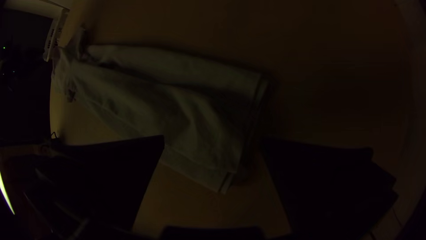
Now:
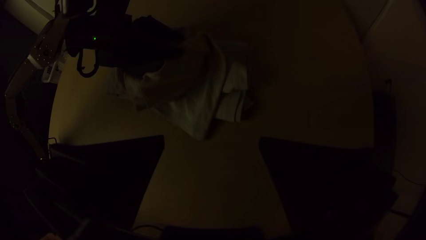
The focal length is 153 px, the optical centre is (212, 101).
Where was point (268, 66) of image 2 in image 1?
[291, 125]
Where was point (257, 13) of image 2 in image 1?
[294, 10]
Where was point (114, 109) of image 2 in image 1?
[97, 127]
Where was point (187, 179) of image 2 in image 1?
[173, 218]
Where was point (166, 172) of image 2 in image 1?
[153, 206]
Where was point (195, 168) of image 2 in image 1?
[180, 213]
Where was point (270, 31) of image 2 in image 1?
[310, 54]
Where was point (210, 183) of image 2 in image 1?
[194, 227]
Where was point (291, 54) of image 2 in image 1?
[332, 106]
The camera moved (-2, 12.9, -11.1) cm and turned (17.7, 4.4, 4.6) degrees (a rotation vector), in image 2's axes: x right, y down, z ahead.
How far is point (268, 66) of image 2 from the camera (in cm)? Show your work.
In image 1: (291, 125)
Lens distortion: too large to triangulate
Estimated depth ≈ 25.8 cm
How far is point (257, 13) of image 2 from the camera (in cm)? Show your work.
In image 1: (294, 10)
Lens distortion: too large to triangulate
Estimated depth ≈ 29.4 cm
